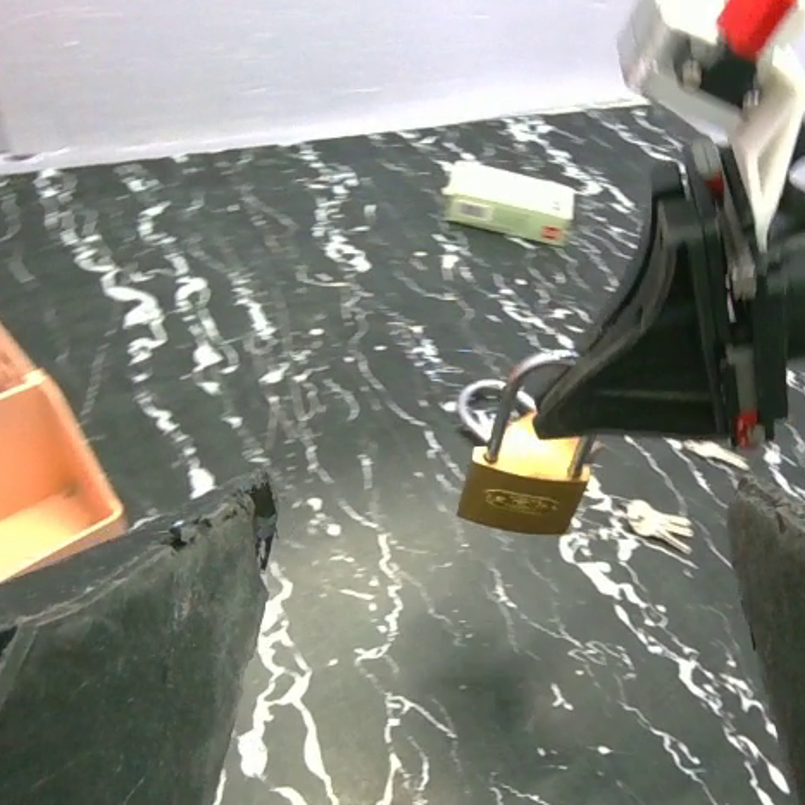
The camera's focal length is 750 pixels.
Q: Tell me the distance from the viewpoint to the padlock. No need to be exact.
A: 35cm
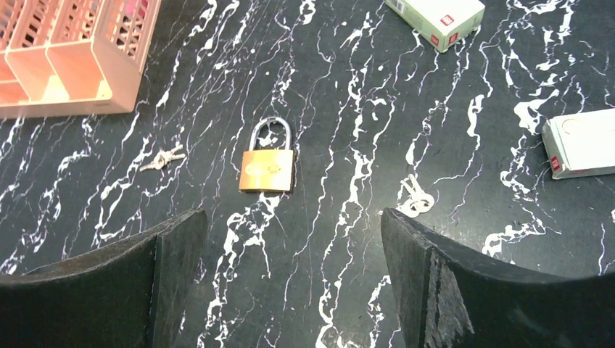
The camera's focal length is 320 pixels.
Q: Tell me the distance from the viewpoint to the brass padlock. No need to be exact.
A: 38cm
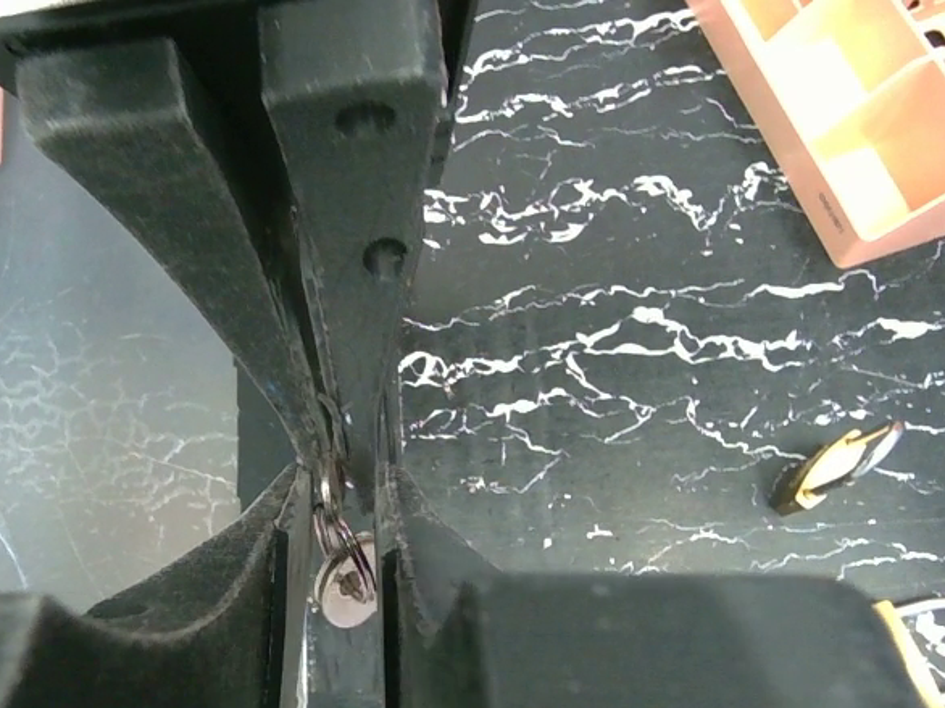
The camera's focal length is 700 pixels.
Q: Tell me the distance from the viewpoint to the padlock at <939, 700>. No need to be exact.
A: 3cm
